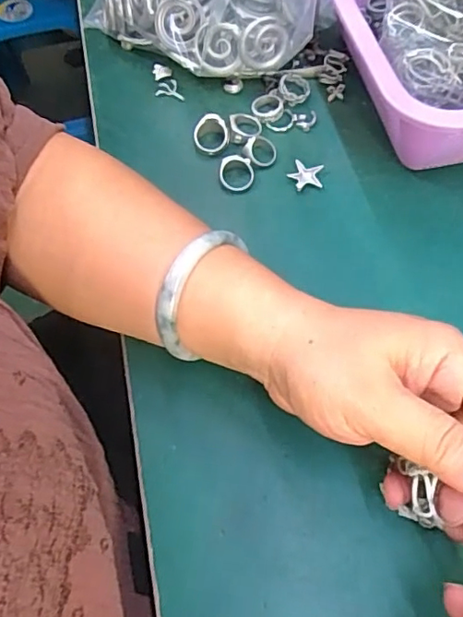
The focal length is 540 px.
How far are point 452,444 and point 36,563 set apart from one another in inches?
6.06

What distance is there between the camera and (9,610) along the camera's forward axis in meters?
0.192

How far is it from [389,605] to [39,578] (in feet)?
0.499

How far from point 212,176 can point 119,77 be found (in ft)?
0.412

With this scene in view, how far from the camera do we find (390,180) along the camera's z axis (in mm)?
356

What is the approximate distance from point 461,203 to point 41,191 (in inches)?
10.29

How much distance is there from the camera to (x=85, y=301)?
0.935 feet

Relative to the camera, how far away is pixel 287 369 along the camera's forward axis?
22.6cm

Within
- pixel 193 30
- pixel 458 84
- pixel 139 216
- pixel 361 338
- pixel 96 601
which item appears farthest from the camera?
pixel 193 30

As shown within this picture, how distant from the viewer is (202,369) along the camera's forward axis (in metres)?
0.304

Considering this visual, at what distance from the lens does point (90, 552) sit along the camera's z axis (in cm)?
24.1

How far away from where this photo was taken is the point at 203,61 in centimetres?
37.4

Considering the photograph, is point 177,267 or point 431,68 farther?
point 431,68

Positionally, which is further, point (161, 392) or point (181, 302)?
point (161, 392)

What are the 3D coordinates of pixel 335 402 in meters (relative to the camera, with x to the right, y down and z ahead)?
(0.040, 0.035, 0.210)

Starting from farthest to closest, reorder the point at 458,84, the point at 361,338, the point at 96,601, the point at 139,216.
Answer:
the point at 458,84, the point at 139,216, the point at 96,601, the point at 361,338

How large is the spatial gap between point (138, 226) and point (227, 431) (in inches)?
4.53

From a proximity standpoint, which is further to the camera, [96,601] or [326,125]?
[326,125]

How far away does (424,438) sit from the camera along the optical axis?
19.9cm

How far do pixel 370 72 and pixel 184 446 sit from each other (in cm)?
23.1

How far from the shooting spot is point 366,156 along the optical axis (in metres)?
0.364

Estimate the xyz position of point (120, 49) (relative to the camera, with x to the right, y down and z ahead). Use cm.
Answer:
(-8.9, -20.9, 41.2)

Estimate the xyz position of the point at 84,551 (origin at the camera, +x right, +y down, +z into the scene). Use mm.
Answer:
(-59, 97, 238)
